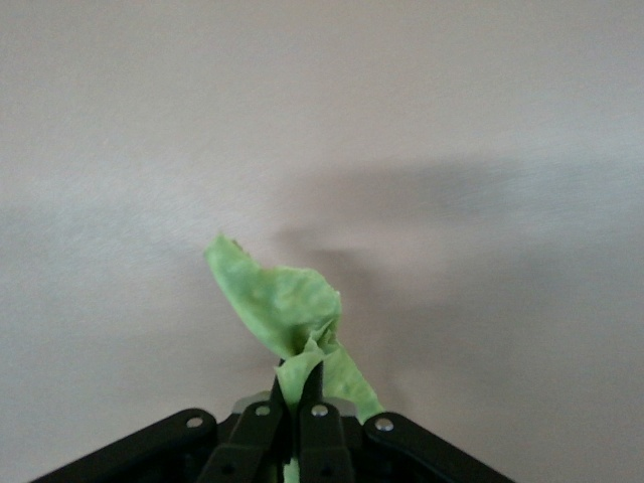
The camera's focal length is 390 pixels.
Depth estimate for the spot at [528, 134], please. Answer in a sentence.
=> The camera is separated from the spot at [528, 134] by 8.0in.
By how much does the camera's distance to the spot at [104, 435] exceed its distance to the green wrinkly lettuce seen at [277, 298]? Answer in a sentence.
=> The depth of the spot at [104, 435] minus the depth of the green wrinkly lettuce seen at [277, 298] comes out to 2.4in.
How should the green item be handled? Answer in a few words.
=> Gently, so it doesn't tear.
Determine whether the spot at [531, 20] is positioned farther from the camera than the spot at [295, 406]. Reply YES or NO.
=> YES
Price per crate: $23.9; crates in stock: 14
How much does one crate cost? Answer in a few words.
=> $23.9 per crate
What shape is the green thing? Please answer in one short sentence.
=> It is an irregular, crumpled shape with wavy edges.
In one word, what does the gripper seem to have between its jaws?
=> Lettuce
